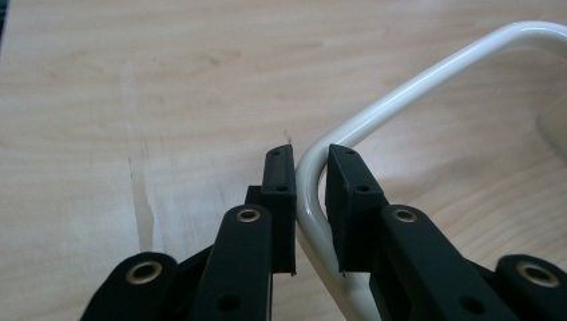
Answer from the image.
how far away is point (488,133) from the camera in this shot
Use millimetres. 220 mm
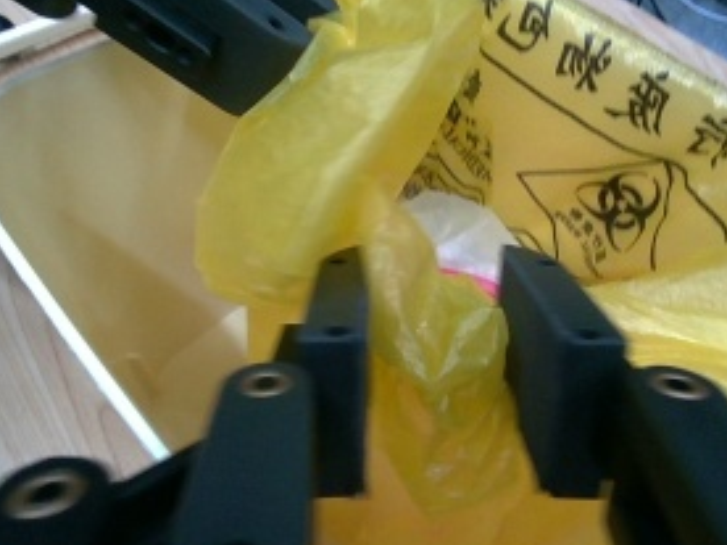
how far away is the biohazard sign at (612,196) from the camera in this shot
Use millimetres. 169 mm
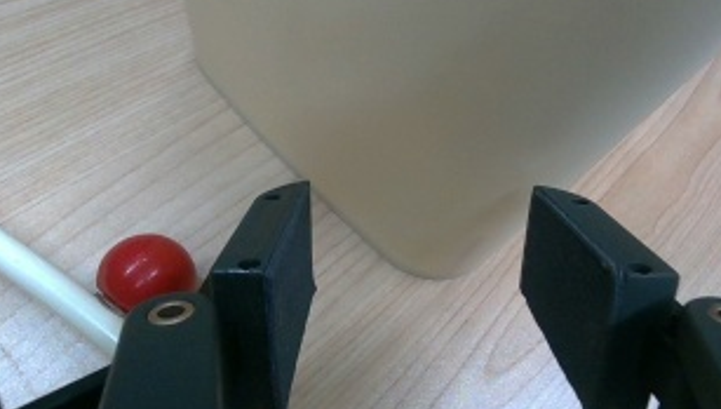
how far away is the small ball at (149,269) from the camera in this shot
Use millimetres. 133 mm
